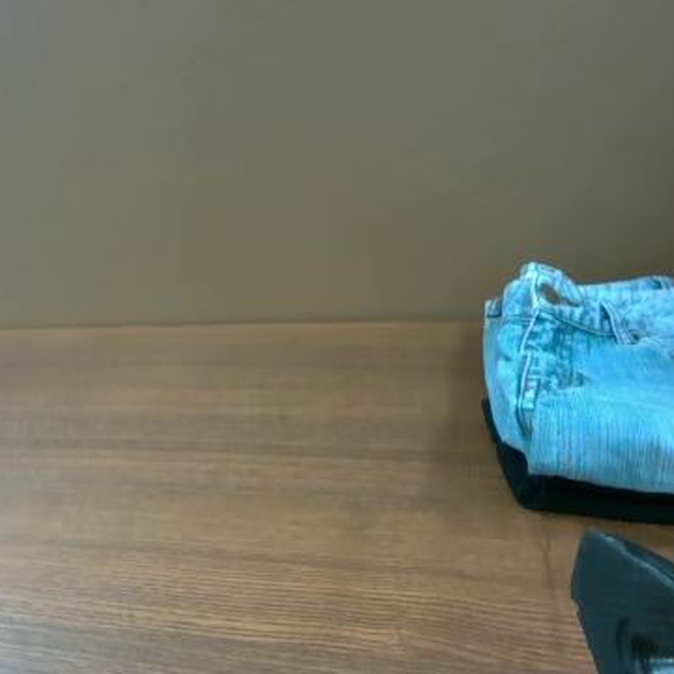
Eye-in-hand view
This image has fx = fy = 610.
How far must I push the gripper forward so the fingertips line up with the black garment near (545, 493)?
[1] 21.5 centimeters [2] 44.4 centimeters
1
Horizontal alignment with the black garment near (545, 493) requires moving which way, left or right?
[1] right [2] left
1
How far is the denim near (661, 405) from the end of the gripper fingers?
[1] 9.4 centimeters [2] 17.0 centimeters [3] 30.5 centimeters [4] 54.8 centimeters
3
